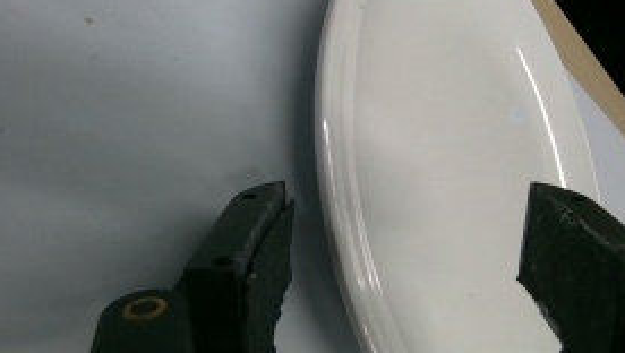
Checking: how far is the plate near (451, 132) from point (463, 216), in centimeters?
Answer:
My estimate is 3.3cm.
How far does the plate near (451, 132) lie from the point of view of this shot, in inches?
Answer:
The plate near (451, 132) sits about 7.4in away.
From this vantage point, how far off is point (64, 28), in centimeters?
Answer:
The depth is 10.0cm.
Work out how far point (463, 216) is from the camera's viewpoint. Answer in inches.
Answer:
Looks like 7.3in.
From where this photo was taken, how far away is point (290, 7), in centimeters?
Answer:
Point (290, 7) sits about 14.3cm away.
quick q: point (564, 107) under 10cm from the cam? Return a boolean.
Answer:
false
